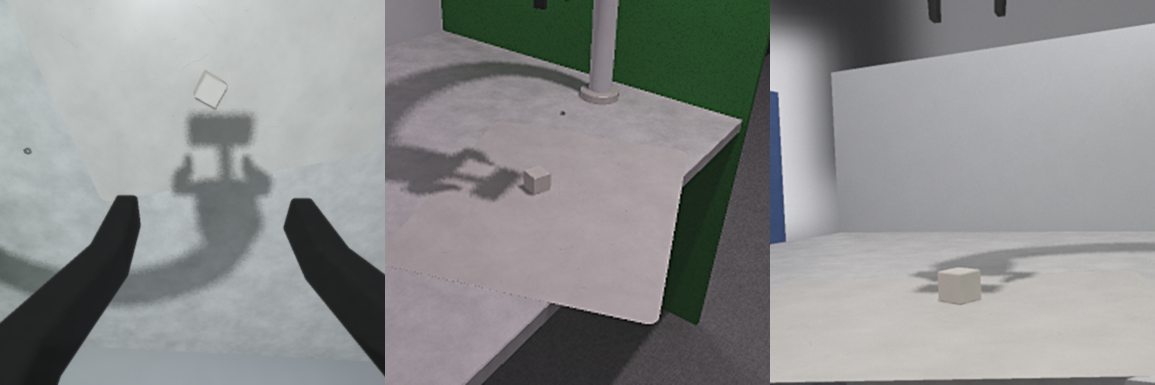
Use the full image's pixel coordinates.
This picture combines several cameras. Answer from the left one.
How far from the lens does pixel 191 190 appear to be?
465 millimetres

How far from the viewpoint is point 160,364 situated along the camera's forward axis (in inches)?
29.08

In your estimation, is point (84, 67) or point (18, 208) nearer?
point (84, 67)

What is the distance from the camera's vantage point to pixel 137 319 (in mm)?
680

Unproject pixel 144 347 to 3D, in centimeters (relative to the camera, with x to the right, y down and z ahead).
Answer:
(-13.9, 45.3, 75.8)

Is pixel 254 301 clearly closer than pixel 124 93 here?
No

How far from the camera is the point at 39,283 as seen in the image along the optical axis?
591 mm

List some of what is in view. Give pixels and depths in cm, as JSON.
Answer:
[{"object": "cube", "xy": [209, 88], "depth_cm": 34.1}]

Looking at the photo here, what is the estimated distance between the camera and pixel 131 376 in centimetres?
70.3

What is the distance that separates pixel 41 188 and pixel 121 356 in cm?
55.9

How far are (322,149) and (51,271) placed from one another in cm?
59.6

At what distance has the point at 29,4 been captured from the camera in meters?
0.31

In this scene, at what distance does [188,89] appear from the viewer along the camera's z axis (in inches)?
14.64

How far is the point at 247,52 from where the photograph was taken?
349mm

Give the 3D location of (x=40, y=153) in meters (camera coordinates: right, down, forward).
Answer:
(-0.246, -0.063, 0.419)

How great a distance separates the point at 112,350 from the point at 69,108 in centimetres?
68.9

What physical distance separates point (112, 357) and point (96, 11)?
2.668ft

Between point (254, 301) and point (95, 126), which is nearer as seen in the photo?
point (95, 126)
